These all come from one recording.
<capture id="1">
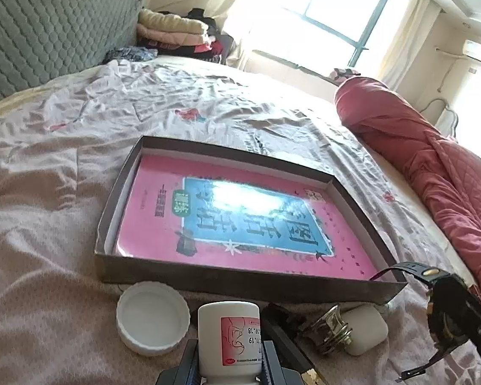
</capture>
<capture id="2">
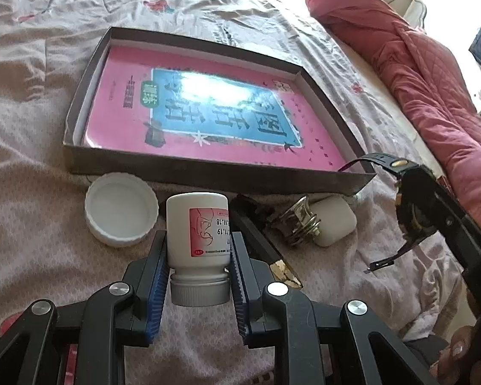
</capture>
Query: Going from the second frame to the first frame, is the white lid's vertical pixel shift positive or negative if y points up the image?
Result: Negative.
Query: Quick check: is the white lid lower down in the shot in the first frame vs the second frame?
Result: Yes.
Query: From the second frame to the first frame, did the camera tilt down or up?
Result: Up.
